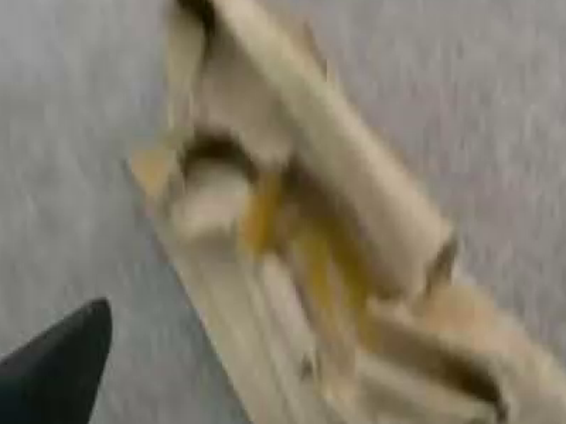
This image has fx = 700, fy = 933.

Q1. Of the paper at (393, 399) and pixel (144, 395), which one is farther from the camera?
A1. Pixel (144, 395).

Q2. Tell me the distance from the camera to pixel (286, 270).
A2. ~184 mm.

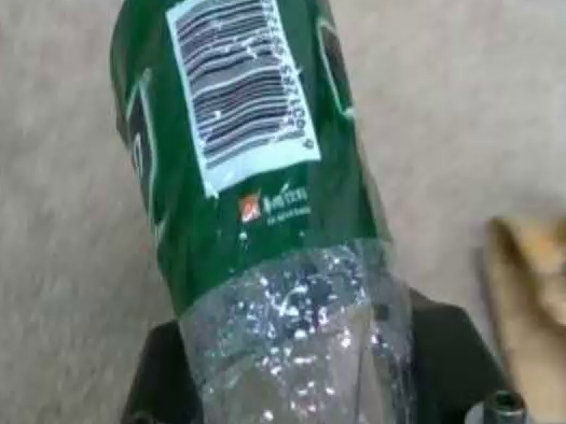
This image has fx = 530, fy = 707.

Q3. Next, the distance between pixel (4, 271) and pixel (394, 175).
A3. ~152 mm.

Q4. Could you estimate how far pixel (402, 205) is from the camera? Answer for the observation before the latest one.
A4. ~164 mm.

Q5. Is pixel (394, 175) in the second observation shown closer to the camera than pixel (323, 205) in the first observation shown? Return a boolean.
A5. False

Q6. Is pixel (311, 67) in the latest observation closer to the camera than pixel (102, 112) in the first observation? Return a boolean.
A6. True

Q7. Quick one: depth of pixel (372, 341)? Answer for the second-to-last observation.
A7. ~158 mm.

